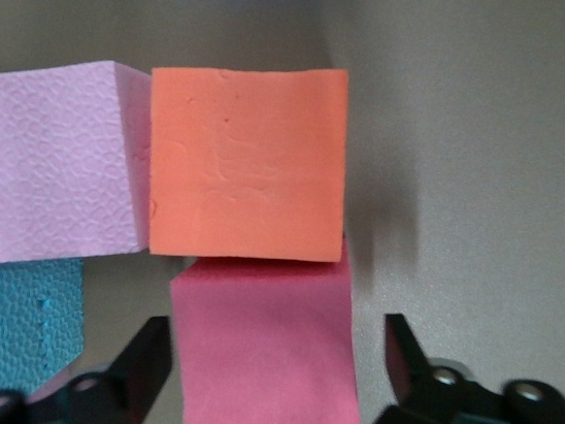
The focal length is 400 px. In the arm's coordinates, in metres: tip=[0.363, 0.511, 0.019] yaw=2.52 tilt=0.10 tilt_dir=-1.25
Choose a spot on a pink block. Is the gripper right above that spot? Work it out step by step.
Pink block: pixel (50, 166)
Spot straight below the gripper: (278, 323)
Offset right in the picture: about -0.064 m
Offset up in the picture: about 0.067 m
Picture right, in the arm's axes = (cos(yaw), sin(yaw)) = (cos(2.52), sin(2.52)) = (-0.813, 0.582)
Picture up, in the arm's axes = (-sin(yaw), cos(yaw)) = (-0.582, -0.813)
Move = offset right * picture right + offset up * picture up = -0.064 * (-0.813, 0.582) + 0.067 * (-0.582, -0.813) = (0.013, -0.092) m
Goal = tip + move = (0.363, 0.511) + (0.013, -0.092) = (0.376, 0.419) m
Length of the move = sqrt(0.013^2 + (-0.092)^2) = 0.093 m
Lined up (within 0.02 m)? 0.093 >= 0.02, so no
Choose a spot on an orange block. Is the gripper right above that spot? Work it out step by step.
Orange block: pixel (245, 161)
Spot straight below the gripper: (278, 323)
Offset right in the picture: about -0.004 m
Offset up in the picture: about 0.067 m
Picture right, in the arm's axes = (cos(yaw), sin(yaw)) = (cos(2.52), sin(2.52)) = (-0.813, 0.582)
Picture up, in the arm's axes = (-sin(yaw), cos(yaw)) = (-0.582, -0.813)
Move = offset right * picture right + offset up * picture up = -0.004 * (-0.813, 0.582) + 0.067 * (-0.582, -0.813) = (-0.036, -0.057) m
Goal = tip + move = (0.363, 0.511) + (-0.036, -0.057) = (0.327, 0.454) m
Length of the move = sqrt((-0.036)^2 + (-0.057)^2) = 0.067 m
Lined up (within 0.02 m)? 0.067 >= 0.02, so no
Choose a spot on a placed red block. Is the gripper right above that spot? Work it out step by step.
Placed red block: pixel (261, 341)
Spot straight below the gripper: (278, 323)
Offset right in the picture: about 0.000 m
Offset up in the picture: about 0.012 m, ignoring height (the point only appears below the landing spot because of the viewpoint)
Picture right, in the arm's axes = (cos(yaw), sin(yaw)) = (cos(2.52), sin(2.52)) = (-0.813, 0.582)
Picture up, in the arm's axes = (-sin(yaw), cos(yaw)) = (-0.582, -0.813)
Move = offset right * picture right + offset up * picture up = 0.000 * (-0.813, 0.582) + 0.012 * (-0.582, -0.813) = (-0.007, -0.010) m
Goal = tip + move = (0.363, 0.511) + (-0.007, -0.010) = (0.356, 0.501) m
Length of the move = sqrt((-0.007)^2 + (-0.010)^2) = 0.012 m
Lined up (within 0.02 m)? 0.012 < 0.02, so yes
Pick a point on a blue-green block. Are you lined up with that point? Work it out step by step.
Blue-green block: pixel (24, 316)
Spot straight below the gripper: (278, 323)
Offset right in the picture: about -0.098 m
Offset up in the picture: about 0.008 m
Picture right, in the arm's axes = (cos(yaw), sin(yaw)) = (cos(2.52), sin(2.52)) = (-0.813, 0.582)
Picture up, in the arm's axes = (-sin(yaw), cos(yaw)) = (-0.582, -0.813)
Move = offset right * picture right + offset up * picture up = -0.098 * (-0.813, 0.582) + 0.008 * (-0.582, -0.813) = (0.075, -0.064) m
Goal = tip + move = (0.363, 0.511) + (0.075, -0.064) = (0.438, 0.447) m
Length of the move = sqrt(0.075^2 + (-0.064)^2) = 0.099 m
Lined up (within 0.02 m)? 0.099 >= 0.02, so no
